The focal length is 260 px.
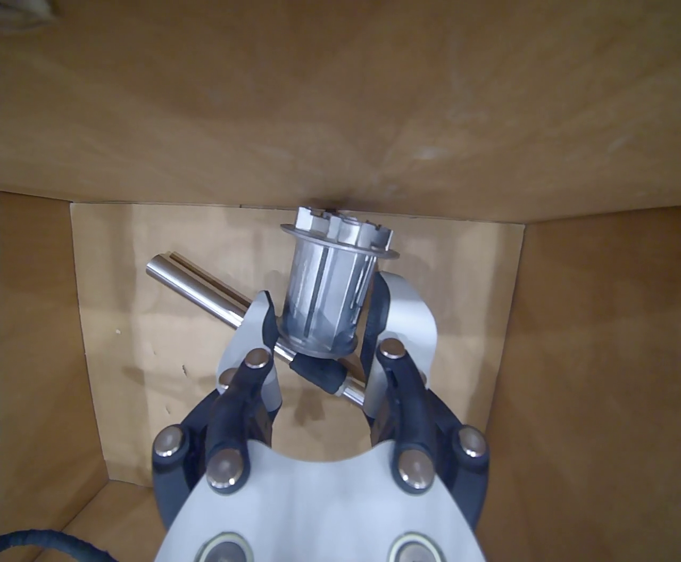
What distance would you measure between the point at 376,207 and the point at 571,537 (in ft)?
0.575

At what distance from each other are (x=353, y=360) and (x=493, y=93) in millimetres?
149

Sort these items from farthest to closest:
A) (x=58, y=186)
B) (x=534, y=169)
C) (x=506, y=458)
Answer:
(x=506, y=458), (x=58, y=186), (x=534, y=169)

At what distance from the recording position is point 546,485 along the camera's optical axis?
121 millimetres

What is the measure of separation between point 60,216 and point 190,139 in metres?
0.165

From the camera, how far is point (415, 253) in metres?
0.154

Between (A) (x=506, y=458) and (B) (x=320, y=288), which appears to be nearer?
(B) (x=320, y=288)

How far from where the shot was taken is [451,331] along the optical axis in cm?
16.3

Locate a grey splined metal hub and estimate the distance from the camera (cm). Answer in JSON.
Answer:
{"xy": [331, 281], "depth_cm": 11.3}

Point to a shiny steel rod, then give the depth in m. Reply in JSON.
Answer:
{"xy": [195, 281], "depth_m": 0.154}

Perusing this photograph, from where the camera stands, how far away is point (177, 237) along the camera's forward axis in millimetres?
159

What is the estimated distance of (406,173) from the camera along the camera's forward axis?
0.074 m

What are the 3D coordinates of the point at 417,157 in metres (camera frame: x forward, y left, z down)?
(0.062, -0.022, -0.031)

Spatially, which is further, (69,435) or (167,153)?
(69,435)

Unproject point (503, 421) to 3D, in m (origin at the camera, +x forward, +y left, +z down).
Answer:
(0.160, -0.112, 0.087)

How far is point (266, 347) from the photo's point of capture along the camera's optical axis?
0.095 m

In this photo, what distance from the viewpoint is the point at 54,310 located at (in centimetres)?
15.4

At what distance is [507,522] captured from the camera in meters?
0.144

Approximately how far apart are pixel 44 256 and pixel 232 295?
0.372 ft
